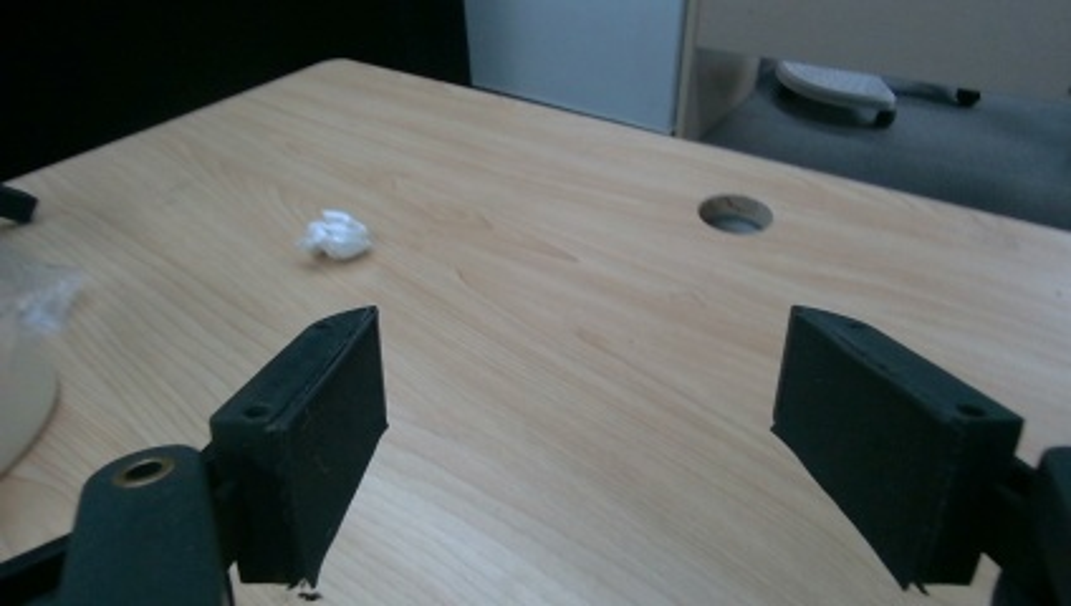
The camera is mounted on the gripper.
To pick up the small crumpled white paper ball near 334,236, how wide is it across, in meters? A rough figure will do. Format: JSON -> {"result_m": 0.04}
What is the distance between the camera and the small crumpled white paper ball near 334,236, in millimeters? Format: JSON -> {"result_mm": 352}
